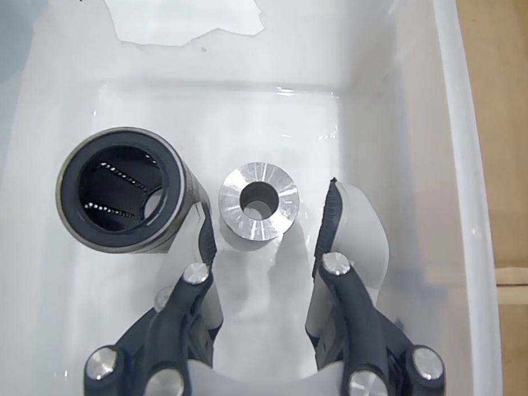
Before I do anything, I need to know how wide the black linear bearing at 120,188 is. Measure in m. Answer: Around 0.054 metres across.
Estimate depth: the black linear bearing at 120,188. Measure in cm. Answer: Maybe 13.5 centimetres.
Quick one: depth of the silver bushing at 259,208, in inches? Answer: Somewhere near 5.5 inches.
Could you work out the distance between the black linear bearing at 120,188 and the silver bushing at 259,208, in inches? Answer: Around 2.8 inches.
